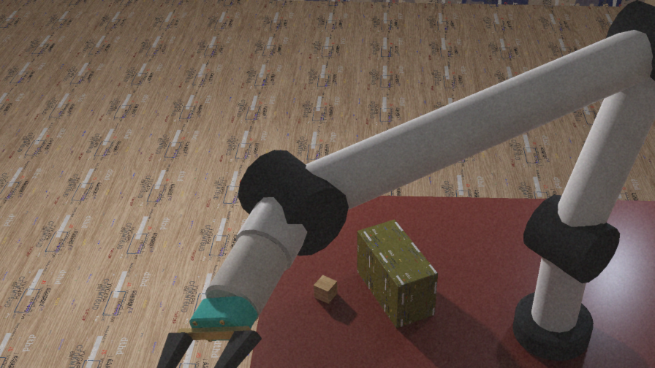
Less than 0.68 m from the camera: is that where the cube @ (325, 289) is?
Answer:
No.
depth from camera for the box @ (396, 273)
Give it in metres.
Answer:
1.07 m.
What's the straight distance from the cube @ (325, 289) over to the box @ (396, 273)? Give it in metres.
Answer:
0.12 m.
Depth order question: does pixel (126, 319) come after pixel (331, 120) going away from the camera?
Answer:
No.
